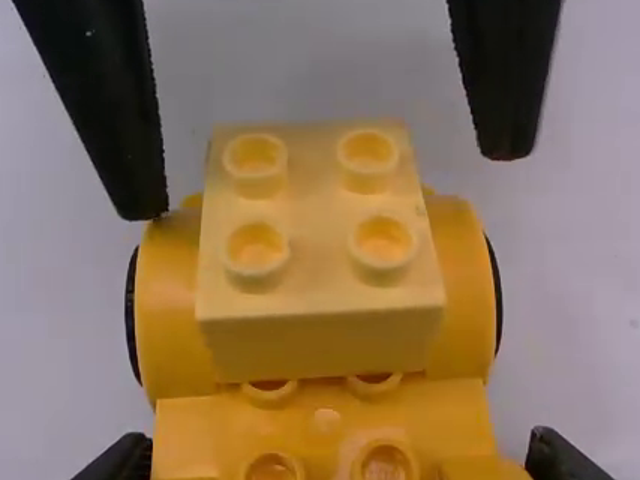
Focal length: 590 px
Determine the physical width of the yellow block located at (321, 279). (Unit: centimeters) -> 3.1cm
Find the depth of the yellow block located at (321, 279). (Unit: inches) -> 2.9in
